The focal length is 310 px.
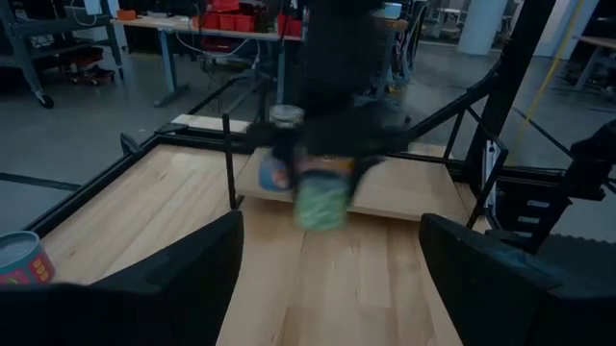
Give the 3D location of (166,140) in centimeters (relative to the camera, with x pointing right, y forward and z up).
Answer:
(-35.5, 76.4, 8.7)

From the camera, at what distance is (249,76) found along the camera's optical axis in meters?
4.047

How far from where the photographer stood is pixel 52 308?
35 millimetres

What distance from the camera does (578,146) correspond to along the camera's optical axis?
2.201 ft

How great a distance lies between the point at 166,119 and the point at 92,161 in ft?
2.994

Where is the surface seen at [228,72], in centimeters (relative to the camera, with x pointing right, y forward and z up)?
(-110.6, 421.6, 140.6)

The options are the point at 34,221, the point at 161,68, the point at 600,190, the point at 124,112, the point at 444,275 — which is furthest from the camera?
the point at 161,68

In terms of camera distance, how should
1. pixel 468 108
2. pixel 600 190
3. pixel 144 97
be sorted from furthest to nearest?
pixel 144 97, pixel 600 190, pixel 468 108

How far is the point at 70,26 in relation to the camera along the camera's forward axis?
3.415 m

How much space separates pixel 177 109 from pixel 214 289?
3.682 meters

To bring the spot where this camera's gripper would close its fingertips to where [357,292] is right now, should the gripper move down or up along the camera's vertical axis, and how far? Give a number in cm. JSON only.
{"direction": "down", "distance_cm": 14.4}

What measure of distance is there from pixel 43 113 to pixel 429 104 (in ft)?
13.527

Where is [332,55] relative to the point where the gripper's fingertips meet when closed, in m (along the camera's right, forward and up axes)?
(0.007, 0.124, 0.110)

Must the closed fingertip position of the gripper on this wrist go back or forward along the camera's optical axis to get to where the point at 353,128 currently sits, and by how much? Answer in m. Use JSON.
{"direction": "forward", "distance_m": 0.166}

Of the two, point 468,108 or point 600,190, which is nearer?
point 468,108

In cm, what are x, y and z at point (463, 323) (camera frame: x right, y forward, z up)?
(4.1, 8.3, -4.0)

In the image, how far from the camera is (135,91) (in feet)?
12.377

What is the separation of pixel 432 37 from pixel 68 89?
17.613ft

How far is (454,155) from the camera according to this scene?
74.7 cm

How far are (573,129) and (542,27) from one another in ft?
12.902

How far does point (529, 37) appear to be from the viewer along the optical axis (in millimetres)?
551

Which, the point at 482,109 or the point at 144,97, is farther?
the point at 144,97

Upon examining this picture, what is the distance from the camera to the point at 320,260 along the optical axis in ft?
1.577

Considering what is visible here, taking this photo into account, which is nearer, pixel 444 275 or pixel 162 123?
pixel 444 275

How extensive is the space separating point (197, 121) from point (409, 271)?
2.200ft

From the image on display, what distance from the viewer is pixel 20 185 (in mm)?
2073

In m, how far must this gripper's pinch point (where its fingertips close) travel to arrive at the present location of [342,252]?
0.404
